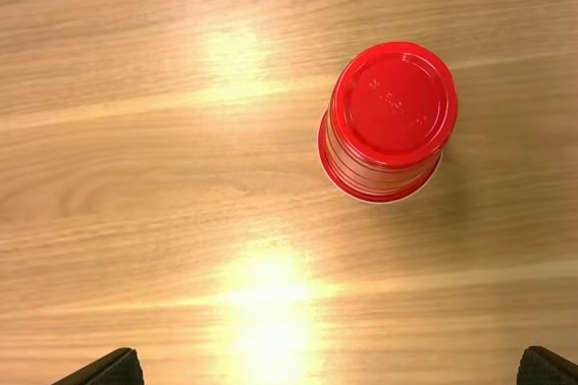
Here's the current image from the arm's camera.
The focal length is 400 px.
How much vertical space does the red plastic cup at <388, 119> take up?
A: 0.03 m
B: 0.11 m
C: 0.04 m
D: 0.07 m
B
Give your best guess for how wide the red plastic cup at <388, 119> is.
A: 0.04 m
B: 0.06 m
B
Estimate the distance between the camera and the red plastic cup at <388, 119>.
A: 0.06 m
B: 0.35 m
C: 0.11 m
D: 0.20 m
D
